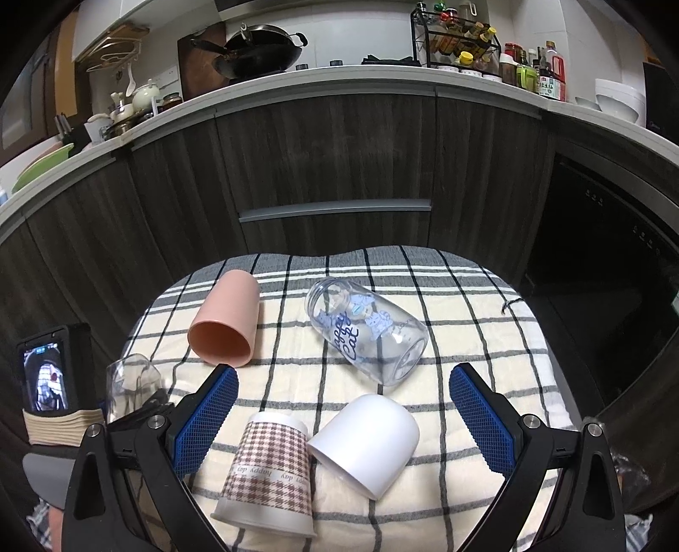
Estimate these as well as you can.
The 3D distance between the surface at (370, 442) and the houndstooth cup located at (272, 471) comes to 6.8 centimetres.
In camera coordinates, the surface at (305, 264) has a depth of 41.4 centimetres.
From where the picture was taken, the houndstooth cup located at (272, 471) is about 13.7 centimetres away.
